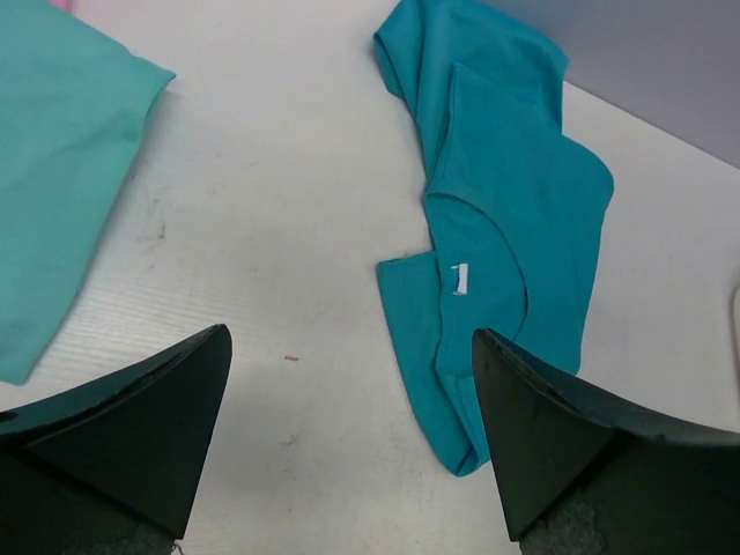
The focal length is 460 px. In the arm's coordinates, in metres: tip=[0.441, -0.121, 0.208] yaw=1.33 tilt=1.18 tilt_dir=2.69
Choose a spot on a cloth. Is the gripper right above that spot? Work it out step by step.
Cloth: pixel (517, 197)
Where the gripper would land: (241, 366)
Offset right in the picture ≈ 0.230 m
Offset up in the picture ≈ 0.159 m
Picture right, in the arm's axes = (cos(yaw), sin(yaw)) = (cos(1.33), sin(1.33)) = (0.238, 0.971)
Picture up, in the arm's axes = (-sin(yaw), cos(yaw)) = (-0.971, 0.238)
Move = offset right · picture right + offset up · picture up = 0.230 · (0.238, 0.971) + 0.159 · (-0.971, 0.238) = (-0.100, 0.261) m
New position = tip + move = (0.441, -0.121) + (-0.100, 0.261) = (0.341, 0.140) m
Distance to move = √((-0.100)² + 0.261²) = 0.280 m
Lined up (within 0.02 m)? 0.280 ≥ 0.02, so no
